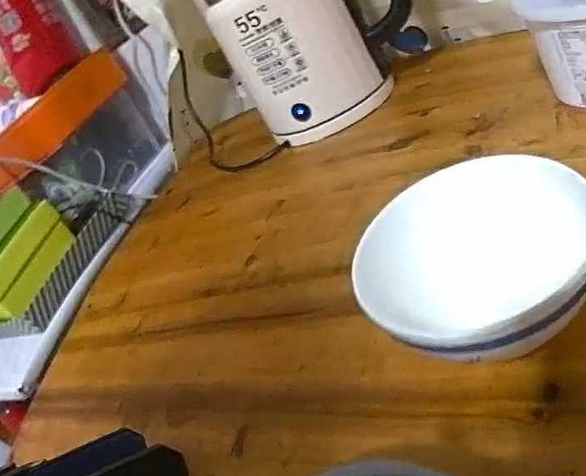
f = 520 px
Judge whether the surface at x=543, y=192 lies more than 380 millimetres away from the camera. No
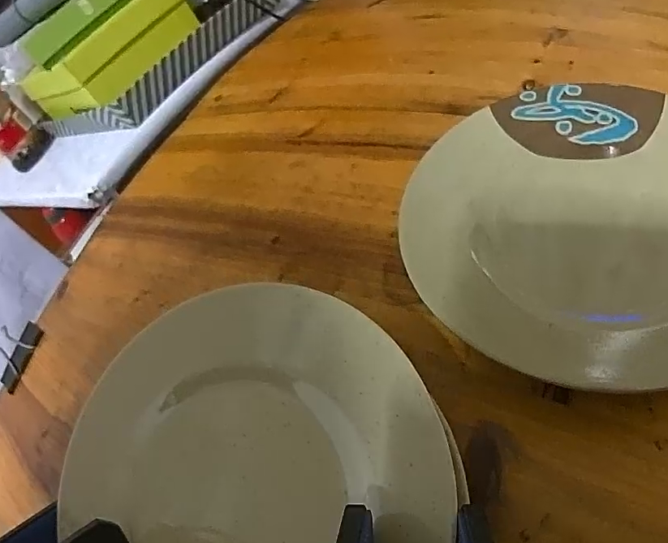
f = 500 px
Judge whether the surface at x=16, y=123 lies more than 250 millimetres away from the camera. Yes
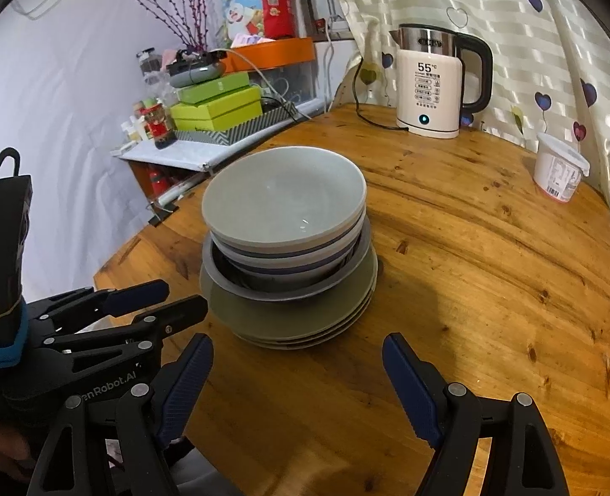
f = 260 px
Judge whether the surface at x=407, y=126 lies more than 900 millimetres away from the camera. No
